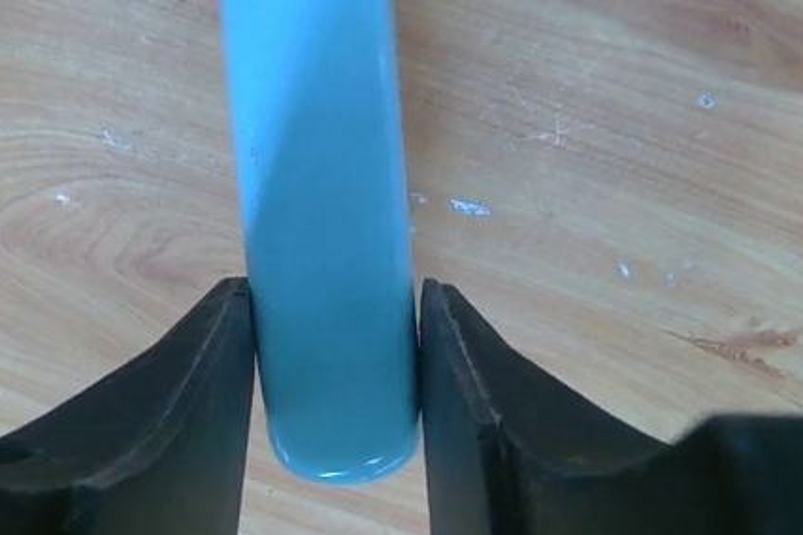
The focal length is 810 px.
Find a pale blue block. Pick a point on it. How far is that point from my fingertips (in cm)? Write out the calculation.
Where the fingertips would meet: at (300, 304), depth ≈ 14.9 cm
Pale blue block: at (315, 119), depth ≈ 12.9 cm
Ahead = object depth - fingertip depth = 12.9 - 14.9 = -2.0 cm
Right of the fingertips ≈ 0.3 cm
Down from the fingertips ≈ -3.2 cm
Distance = sqrt(ahead^2 + right^2 + down^2) = sqrt((-2.0)^2 + 0.3^2 + (-3.2)^2) = 3.8 cm
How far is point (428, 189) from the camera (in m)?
0.178
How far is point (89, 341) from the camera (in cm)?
19.4
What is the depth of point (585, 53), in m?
0.167
